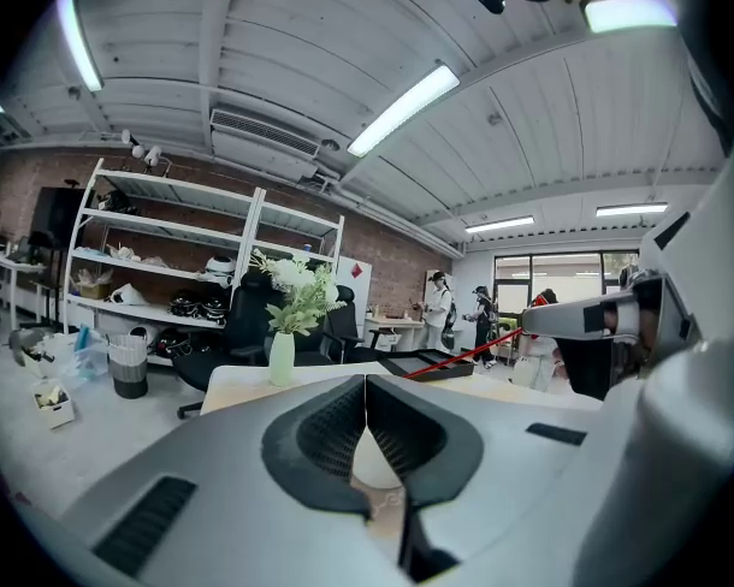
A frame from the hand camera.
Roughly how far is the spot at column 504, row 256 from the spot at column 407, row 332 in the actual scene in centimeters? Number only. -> 317
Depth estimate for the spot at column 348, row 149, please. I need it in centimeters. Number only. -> 151
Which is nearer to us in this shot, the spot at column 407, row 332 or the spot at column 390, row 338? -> spot at column 390, row 338
